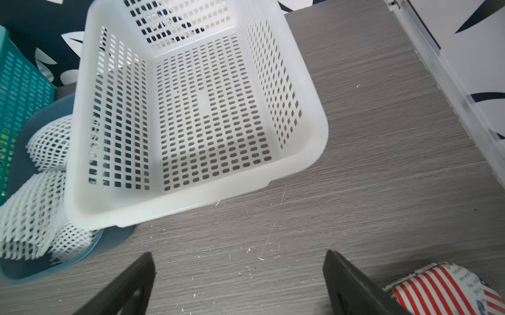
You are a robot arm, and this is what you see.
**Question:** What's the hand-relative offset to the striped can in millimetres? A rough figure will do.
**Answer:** 187 mm to the right, 84 mm down, 34 mm forward

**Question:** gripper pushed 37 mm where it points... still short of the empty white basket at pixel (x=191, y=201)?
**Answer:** yes

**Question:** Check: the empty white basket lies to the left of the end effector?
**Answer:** yes

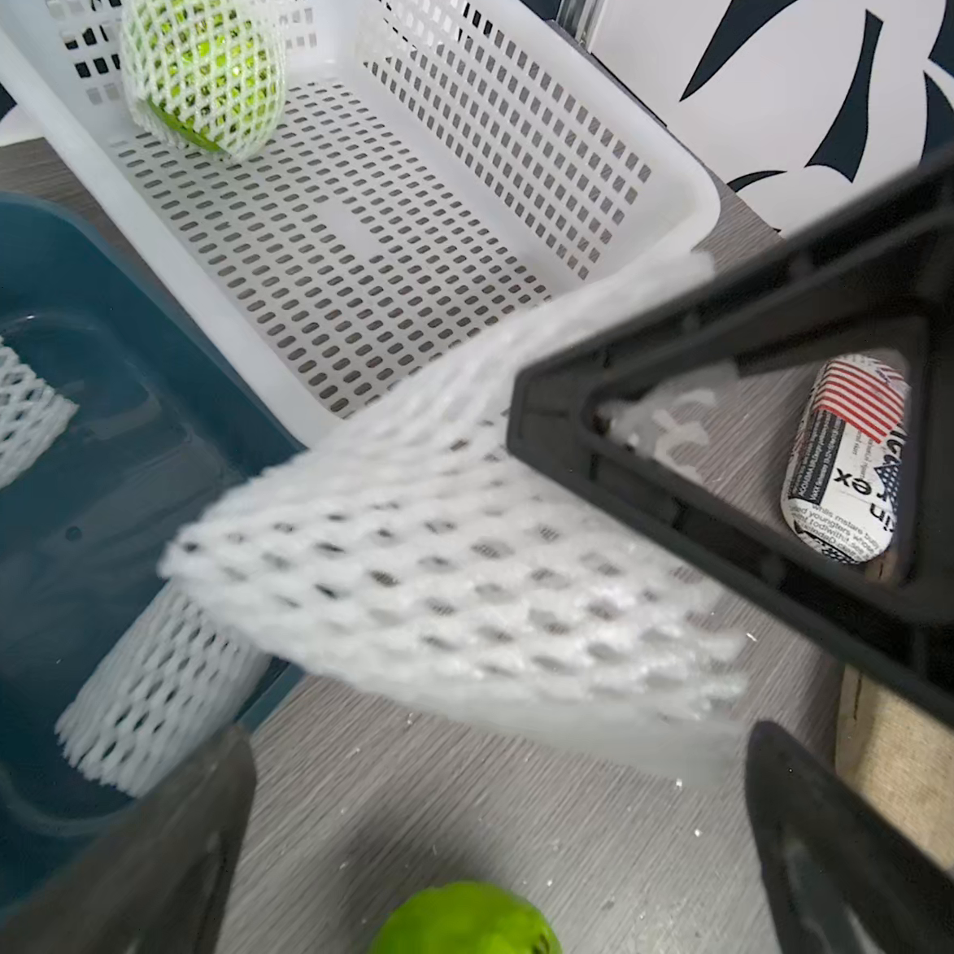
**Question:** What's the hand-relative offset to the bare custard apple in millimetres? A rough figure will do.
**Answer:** 7 mm to the left, 123 mm down, 32 mm forward

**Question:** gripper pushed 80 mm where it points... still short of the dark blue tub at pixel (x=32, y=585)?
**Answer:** yes

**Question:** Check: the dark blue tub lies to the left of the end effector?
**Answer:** yes

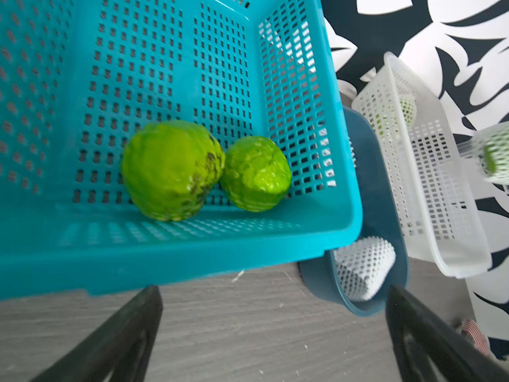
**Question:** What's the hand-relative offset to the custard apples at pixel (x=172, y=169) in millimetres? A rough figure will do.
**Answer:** 64 mm to the left, 18 mm up, 75 mm forward

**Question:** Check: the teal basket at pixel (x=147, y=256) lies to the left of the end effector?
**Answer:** yes

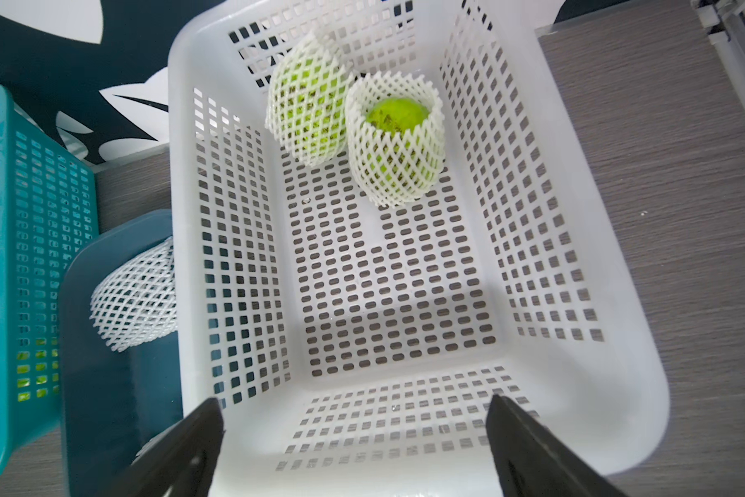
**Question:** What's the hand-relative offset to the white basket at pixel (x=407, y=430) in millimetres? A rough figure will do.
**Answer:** 29 mm to the right, 87 mm down, 49 mm forward

